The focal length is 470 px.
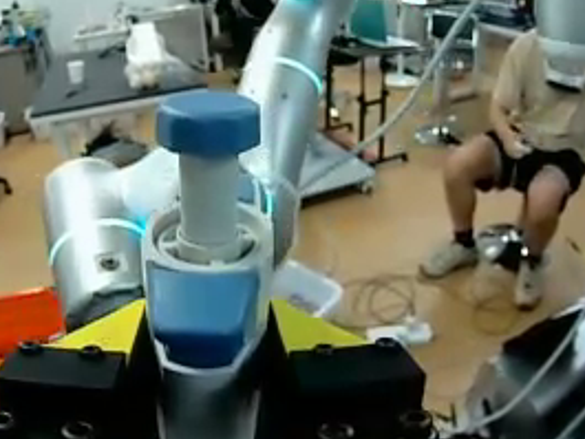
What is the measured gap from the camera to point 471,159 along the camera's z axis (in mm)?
1673

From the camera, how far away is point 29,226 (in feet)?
7.407

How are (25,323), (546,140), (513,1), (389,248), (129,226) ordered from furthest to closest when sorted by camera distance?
1. (513,1)
2. (389,248)
3. (546,140)
4. (25,323)
5. (129,226)

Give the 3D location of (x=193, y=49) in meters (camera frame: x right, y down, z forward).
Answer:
(-0.954, -1.659, 4.305)

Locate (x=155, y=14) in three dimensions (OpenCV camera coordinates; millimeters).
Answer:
(-1244, -1896, 3917)

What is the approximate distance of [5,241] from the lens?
210.9 centimetres

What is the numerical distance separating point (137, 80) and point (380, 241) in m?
1.273

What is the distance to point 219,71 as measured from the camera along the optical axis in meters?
4.655

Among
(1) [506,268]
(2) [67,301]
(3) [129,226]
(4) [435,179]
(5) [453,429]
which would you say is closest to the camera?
(2) [67,301]

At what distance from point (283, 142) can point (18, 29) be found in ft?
11.990

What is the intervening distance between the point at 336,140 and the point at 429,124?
2.587ft

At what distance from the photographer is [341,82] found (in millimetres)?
4082

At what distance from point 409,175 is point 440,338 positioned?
1267 millimetres

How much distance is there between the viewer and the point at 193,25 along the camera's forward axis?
13.788 feet

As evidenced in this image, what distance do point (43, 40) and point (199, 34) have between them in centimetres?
154.1

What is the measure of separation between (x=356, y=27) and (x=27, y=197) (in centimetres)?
222.3

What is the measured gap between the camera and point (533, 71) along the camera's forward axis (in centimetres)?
153.1

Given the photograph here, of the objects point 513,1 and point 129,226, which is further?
point 513,1

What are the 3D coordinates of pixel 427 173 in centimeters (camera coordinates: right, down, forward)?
(79.7, -24.6, 268.6)

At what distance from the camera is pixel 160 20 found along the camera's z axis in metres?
4.000

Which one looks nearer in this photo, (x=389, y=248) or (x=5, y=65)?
(x=389, y=248)

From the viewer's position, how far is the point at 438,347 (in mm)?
1565

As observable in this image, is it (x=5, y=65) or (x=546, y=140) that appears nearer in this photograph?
(x=546, y=140)
